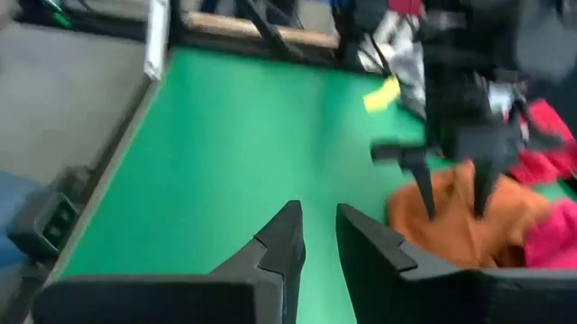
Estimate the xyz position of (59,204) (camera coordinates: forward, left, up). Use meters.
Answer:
(0.279, 0.225, -0.040)

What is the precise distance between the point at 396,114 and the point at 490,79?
31.4 cm

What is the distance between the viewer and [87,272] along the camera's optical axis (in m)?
0.279

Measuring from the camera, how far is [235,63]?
1.964 feet

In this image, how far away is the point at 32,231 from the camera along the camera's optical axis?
25.1 cm

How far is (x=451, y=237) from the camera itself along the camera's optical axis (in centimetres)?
34.3

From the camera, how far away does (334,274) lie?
0.325 metres

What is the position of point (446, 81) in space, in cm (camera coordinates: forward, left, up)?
(27.4, -14.6, 7.8)

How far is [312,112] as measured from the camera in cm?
52.7

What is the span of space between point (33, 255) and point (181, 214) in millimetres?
135

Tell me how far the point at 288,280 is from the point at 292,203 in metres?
0.038

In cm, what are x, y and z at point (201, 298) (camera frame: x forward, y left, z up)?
(3.5, 1.1, -1.6)

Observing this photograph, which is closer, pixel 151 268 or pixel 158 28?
pixel 151 268

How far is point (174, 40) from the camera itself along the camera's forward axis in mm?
597

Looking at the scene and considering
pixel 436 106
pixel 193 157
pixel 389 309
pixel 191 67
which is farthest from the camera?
pixel 191 67

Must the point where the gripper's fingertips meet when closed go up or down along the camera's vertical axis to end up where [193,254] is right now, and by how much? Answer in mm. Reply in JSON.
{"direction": "down", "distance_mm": 78}

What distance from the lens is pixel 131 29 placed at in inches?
23.40

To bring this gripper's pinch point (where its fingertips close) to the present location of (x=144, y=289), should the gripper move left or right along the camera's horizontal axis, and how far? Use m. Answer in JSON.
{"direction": "left", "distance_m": 0.028}

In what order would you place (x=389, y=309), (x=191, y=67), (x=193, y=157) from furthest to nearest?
(x=191, y=67)
(x=193, y=157)
(x=389, y=309)

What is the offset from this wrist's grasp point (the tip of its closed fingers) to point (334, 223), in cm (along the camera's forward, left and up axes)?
(26.2, -4.4, -5.7)

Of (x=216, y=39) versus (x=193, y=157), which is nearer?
(x=193, y=157)

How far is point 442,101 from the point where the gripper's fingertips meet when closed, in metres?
0.231

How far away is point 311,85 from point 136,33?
371 millimetres

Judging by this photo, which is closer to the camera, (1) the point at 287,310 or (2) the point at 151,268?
(1) the point at 287,310

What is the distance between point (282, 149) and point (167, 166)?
0.165 meters

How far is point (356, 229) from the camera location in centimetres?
8.3

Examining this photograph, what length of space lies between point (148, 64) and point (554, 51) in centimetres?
55.7
